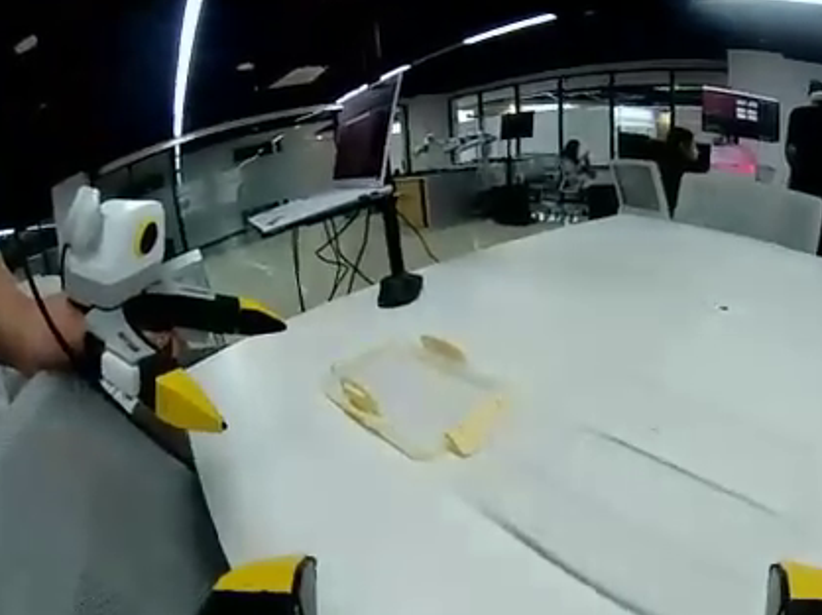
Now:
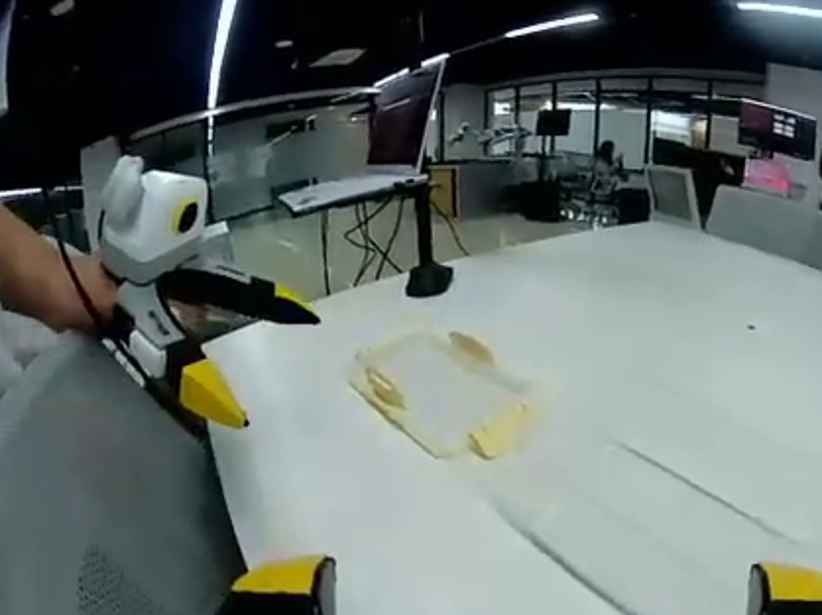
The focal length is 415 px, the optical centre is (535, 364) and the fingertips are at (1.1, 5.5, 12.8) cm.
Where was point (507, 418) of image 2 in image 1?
[482, 415]
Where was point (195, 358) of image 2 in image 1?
[168, 368]
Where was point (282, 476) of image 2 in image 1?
[262, 483]
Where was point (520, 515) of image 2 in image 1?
[499, 509]
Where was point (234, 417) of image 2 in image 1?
[212, 420]
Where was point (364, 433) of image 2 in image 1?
[341, 440]
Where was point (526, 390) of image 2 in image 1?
[497, 386]
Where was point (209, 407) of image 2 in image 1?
[187, 416]
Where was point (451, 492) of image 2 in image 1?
[428, 491]
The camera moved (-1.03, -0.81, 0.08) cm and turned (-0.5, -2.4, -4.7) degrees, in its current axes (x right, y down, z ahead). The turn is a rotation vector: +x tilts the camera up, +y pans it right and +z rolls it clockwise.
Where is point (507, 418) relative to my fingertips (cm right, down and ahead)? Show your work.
Same point in image 1: (482, 415)
Lens distortion: too large to triangulate
Depth ≈ 32.9 cm
Right of the camera = (x - centre x) * depth / focal length = (507 - 535) * 32.9 / 415 = -2.2 cm
Down from the camera = (y - centre y) * depth / focal length = (418 - 364) * 32.9 / 415 = 4.3 cm
From the fingertips = (right, down, depth) - fingertips = (-2.2, 4.3, 32.9) - (1.1, 5.5, 12.8) = (-3.3, -1.2, 20.1) cm
If I closed now, would that point be between the fingertips? no
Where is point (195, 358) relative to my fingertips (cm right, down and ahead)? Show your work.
Same point in image 1: (168, 368)
Lens distortion: too large to triangulate
Depth ≈ 18.8 cm
Right of the camera ≈ -20.5 cm
Down from the camera ≈ -0.3 cm
From the fingertips = (right, down, depth) - fingertips = (-20.5, -0.3, 18.8) - (1.1, 5.5, 12.8) = (-21.6, -5.8, 6.0) cm
If I closed now, would that point be between the fingertips? no
